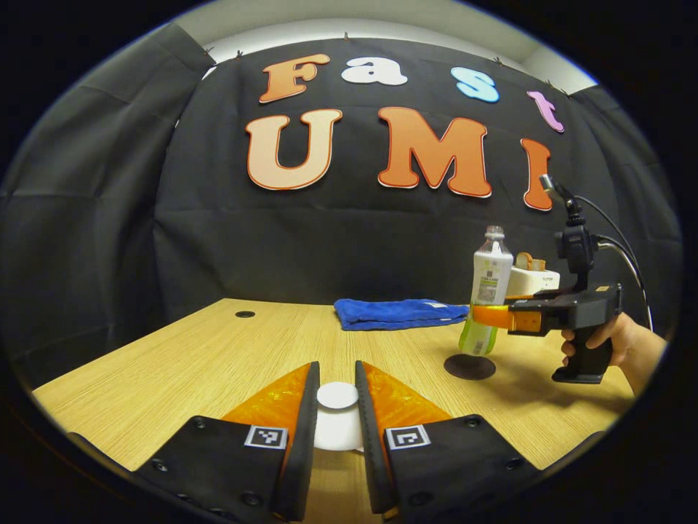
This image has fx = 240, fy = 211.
Operator: Depth of the folded blue cloth at (399, 313) from the viewer? (in cm) A rough figure will do. Tell me briefly.
Robot: The depth is 58 cm.
Operator: From the camera's point of view, is the white teacup lid at (337, 418) or the dark round coaster at (470, 365) farther away? Tell me briefly.
Robot: Looks like the dark round coaster.
Operator: Guess how far the wooden table at (217, 348) is from the lens. (in cm) A rough figure will do. Tell me briefly.
Robot: 37 cm or so.
Operator: The bottle at (488, 292) is how far from the camera? (in cm) A rough figure will do. Tell me briefly.
Robot: It's about 27 cm away.
Operator: Give me the depth of the spot at pixel (323, 306). (in cm) A rough figure will do. Tell me briefly.
Robot: Approximately 72 cm.
Operator: Looking at this photo, what's the depth of the spot at pixel (480, 134)? (in cm) A rough figure will do. Tell me briefly.
Robot: Depth: 59 cm.
Operator: What's the distance to the spot at pixel (469, 190) from the camera position? (in cm) A rough figure will do. Tell me briefly.
Robot: About 64 cm.
